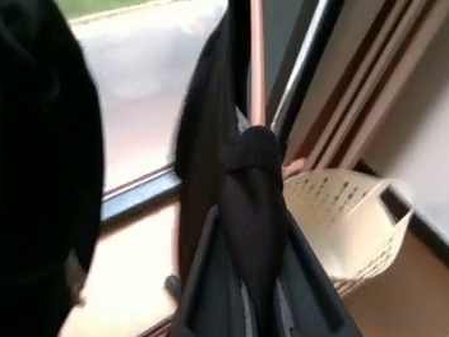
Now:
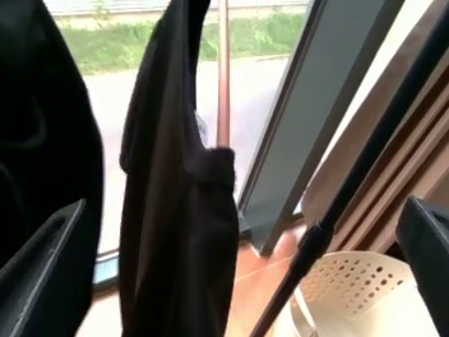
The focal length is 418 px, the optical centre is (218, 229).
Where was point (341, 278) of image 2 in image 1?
[313, 197]
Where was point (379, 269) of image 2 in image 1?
[346, 185]
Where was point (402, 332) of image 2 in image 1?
[369, 237]
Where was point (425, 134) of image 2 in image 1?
[378, 54]
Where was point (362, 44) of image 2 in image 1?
out of view
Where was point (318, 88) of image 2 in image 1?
[274, 20]
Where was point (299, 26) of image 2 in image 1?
out of view
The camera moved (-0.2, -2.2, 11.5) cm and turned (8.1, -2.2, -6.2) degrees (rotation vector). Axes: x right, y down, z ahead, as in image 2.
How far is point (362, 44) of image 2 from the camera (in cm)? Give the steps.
Match in image 1: out of view, so can't triangulate
Estimated depth ≈ 74.3 cm
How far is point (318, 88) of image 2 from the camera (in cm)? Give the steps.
Match in image 1: (274, 20)
Lens distortion: small
Corrected for the turn = (274, 20) rotated by (-8.1, 2.2, 6.2) degrees = (305, 96)
Parallax in x = 305 - 318 = -13 px
Pixels from centre = 305 - 218 = 87 px
Depth = (focal length * move right - pixels from centre * move ahead) / parallax = (418 * (-0.2) - 87 * 11.5) / (-13) = (-83.6 - 1000.5) / (-13) = -1084.1 / (-13) = 83.4 cm
